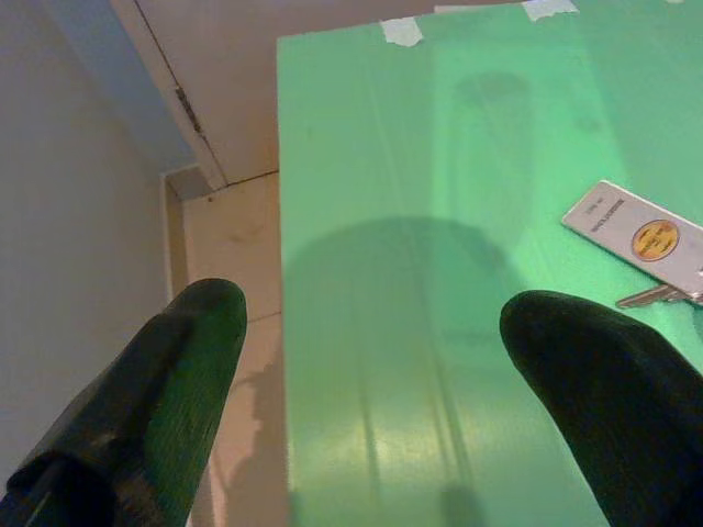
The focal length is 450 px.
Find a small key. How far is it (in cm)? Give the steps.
Location: (665, 293)
Opposite edges: (621, 299), (680, 291)
Span in pixels = √((680 - 621)² + (299 - 291)²) = 60 px
Actual span ≈ 3.1 cm
Depth = focal length · actual span / span in pixels = 450 · 3.1 / 60 = 23.2 cm
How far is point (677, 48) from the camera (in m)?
0.35
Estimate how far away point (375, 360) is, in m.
0.24
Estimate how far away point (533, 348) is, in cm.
9.0
